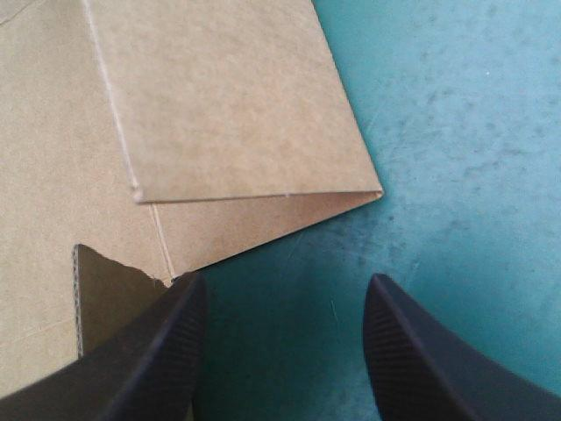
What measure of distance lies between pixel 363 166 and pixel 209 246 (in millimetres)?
79

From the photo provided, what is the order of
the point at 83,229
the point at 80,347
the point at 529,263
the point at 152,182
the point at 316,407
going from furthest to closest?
the point at 83,229 → the point at 316,407 → the point at 529,263 → the point at 80,347 → the point at 152,182

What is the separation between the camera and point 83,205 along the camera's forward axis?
224 millimetres

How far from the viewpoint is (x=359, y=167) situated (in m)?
0.15

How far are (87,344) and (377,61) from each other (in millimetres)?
141

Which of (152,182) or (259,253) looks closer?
(152,182)

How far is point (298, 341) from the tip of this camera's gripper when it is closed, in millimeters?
59

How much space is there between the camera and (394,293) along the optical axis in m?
0.11

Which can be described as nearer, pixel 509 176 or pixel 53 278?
pixel 509 176

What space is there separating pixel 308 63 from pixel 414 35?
0.05 m

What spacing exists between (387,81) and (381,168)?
3.5 cm

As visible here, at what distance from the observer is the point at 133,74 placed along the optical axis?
0.282 ft

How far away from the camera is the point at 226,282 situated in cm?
18.9

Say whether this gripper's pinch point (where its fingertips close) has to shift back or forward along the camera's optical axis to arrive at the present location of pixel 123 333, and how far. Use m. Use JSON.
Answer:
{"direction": "back", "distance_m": 0.036}

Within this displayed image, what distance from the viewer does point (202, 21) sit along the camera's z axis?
0.365ft

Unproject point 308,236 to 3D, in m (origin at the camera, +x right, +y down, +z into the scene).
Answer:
(0.012, 0.019, 0.177)

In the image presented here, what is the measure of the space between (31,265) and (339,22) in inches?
7.80

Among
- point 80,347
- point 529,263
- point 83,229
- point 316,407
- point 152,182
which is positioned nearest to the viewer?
point 152,182

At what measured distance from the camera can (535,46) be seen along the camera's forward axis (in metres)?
0.15

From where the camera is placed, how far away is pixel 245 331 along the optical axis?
18.3cm

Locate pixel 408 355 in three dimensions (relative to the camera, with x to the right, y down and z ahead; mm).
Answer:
(26, 33, 87)

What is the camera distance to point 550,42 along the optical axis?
151 mm

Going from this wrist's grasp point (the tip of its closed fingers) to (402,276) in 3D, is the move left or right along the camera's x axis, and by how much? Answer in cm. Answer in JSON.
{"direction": "right", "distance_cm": 4.4}

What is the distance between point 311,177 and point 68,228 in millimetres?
157

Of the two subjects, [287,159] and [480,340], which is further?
[480,340]

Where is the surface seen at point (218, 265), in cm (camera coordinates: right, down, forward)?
(-2.7, 3.3, 19.2)

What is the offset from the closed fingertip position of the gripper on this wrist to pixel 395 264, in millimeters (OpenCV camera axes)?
(42, -4, 40)
